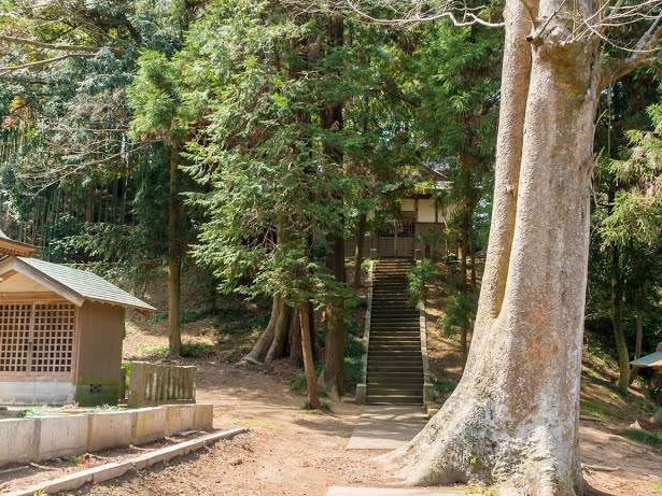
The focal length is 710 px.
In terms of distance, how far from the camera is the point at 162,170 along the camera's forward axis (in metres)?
23.0

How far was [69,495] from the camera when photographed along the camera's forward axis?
6.11m

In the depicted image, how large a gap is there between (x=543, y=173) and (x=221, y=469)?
5622 mm

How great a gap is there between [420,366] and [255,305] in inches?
288

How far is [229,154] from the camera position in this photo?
15595mm

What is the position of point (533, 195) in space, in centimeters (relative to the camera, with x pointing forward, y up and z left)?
(873, 66, -253)

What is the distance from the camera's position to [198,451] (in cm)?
1000

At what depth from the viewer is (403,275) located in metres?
27.1

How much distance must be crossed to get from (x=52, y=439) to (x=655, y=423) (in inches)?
570

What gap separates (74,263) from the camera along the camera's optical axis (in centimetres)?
2675

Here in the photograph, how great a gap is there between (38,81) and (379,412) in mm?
15838

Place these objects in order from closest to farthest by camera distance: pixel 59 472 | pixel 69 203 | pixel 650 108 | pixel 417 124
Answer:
1. pixel 59 472
2. pixel 650 108
3. pixel 417 124
4. pixel 69 203

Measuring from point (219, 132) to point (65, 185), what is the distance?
9.60 metres

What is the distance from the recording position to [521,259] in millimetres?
8653

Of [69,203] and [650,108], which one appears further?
[69,203]

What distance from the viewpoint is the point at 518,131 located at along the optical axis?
963 cm

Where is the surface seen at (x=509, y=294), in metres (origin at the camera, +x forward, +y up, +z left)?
(8.73, -0.58, -2.24)

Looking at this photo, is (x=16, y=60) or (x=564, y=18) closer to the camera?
(x=564, y=18)

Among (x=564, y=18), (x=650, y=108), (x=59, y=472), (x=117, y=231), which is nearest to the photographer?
(x=59, y=472)

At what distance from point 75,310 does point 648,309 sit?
14544 millimetres

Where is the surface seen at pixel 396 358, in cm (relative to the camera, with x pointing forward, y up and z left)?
(2088, -329, -196)

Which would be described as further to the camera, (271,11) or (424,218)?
(424,218)

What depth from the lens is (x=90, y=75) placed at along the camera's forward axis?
21.7 meters
